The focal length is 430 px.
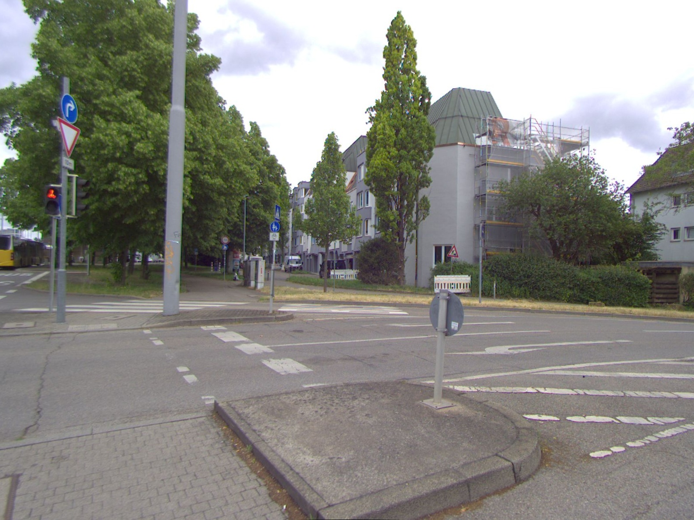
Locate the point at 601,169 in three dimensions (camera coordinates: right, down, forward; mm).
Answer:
(14348, -4922, 23902)

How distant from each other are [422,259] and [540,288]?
29.5 ft

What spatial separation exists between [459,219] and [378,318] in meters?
21.1

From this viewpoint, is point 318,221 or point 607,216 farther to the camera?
point 607,216

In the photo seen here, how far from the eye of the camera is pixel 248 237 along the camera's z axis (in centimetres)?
3574

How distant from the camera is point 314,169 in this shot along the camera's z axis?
20.5 metres

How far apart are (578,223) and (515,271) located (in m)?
4.10

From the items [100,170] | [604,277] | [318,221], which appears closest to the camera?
[100,170]

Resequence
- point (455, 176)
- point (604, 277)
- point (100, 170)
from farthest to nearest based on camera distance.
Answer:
point (455, 176) → point (604, 277) → point (100, 170)

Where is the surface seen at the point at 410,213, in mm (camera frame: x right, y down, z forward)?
(3855, -2707, 25992)

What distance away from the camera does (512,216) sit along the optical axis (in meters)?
29.2

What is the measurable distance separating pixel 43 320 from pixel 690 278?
2789 centimetres

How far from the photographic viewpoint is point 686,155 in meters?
25.5

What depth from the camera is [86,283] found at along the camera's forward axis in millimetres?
16233

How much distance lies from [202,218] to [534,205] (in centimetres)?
1993

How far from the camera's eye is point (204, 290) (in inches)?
641

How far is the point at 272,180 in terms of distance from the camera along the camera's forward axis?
35780mm

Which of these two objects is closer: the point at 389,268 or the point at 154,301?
the point at 154,301

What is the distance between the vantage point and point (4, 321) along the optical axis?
8.10 metres

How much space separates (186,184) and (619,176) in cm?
2473

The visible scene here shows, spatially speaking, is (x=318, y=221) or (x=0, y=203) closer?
(x=318, y=221)

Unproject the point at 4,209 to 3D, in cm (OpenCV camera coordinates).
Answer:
(-2868, -410, 3630)

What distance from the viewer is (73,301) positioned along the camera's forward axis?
1161cm
